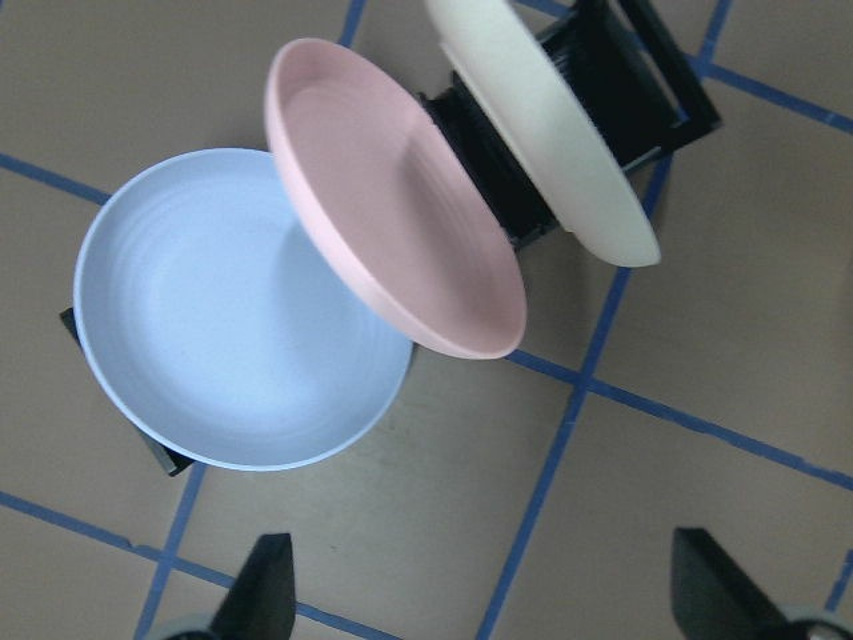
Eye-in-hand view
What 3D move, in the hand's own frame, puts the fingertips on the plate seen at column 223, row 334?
6.0 in to the left, 0.8 in up, 10.2 in forward
